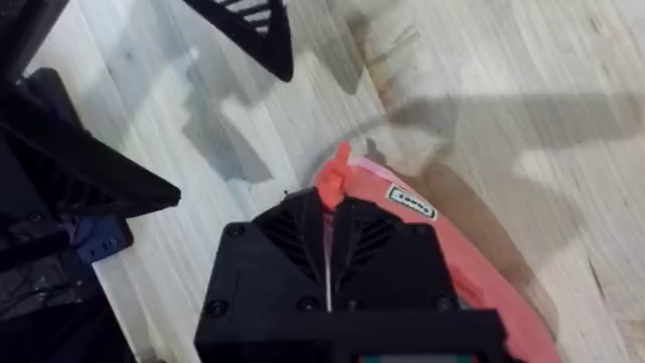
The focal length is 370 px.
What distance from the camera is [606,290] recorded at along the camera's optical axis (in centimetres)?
26.3

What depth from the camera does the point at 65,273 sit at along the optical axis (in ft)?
5.43

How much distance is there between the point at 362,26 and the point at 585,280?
24.9cm

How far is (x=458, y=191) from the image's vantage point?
0.28 meters

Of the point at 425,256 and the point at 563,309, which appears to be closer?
the point at 425,256

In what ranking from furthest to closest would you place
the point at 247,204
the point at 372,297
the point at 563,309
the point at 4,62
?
1. the point at 247,204
2. the point at 563,309
3. the point at 4,62
4. the point at 372,297

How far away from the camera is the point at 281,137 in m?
0.32

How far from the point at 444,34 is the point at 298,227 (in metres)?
0.20

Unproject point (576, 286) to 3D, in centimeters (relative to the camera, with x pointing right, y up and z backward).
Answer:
(18.2, -8.1, -26.8)

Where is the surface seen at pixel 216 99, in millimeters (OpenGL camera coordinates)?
(-99, 69, -330)

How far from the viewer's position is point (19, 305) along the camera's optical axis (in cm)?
158.6

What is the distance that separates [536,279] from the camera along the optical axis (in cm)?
27.5

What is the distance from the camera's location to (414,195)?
263 millimetres

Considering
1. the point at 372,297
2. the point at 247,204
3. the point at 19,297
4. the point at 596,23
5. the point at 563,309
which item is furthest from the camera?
the point at 19,297

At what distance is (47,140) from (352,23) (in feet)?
0.70

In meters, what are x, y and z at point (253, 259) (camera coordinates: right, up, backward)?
(-0.026, -0.029, -0.129)

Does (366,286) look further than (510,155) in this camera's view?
No

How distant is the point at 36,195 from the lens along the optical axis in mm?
175

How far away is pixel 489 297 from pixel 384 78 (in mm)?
173

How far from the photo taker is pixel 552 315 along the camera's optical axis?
27.6 centimetres

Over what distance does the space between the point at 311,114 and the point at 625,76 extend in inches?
8.59

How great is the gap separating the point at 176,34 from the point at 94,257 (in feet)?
0.82
